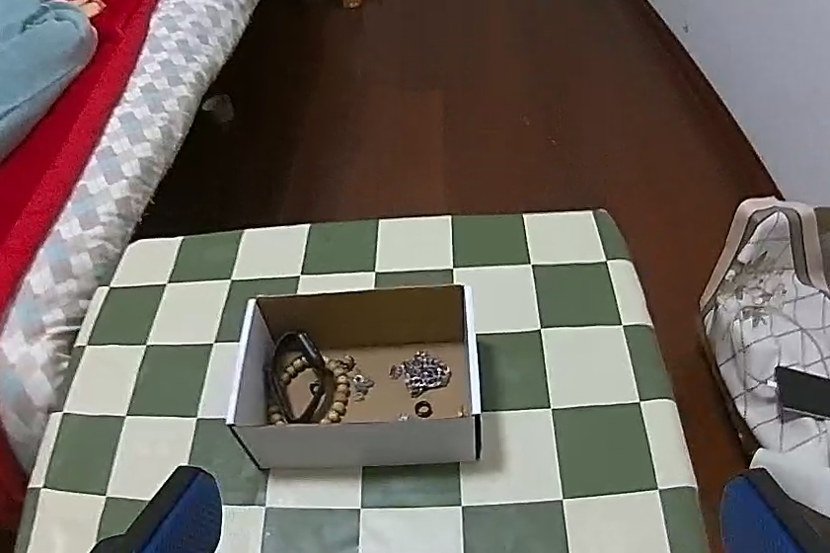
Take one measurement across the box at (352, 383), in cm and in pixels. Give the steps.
Actual size: about 13.8 cm
Endpoints: (347, 292), (357, 465)
Size in pixels = sqrt((357 - 347)^2 + (465 - 292)^2) = 173 px
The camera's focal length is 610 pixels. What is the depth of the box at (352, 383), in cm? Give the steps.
Depth = focal length * actual size / size in pixels = 610 * 13.8 / 173 = 48.7 cm
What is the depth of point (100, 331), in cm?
54.4
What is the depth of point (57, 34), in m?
0.775
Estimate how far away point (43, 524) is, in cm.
40.6
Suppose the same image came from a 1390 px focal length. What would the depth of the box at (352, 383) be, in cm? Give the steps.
Depth = focal length * actual size / size in pixels = 1390 * 13.8 / 173 = 110.9 cm
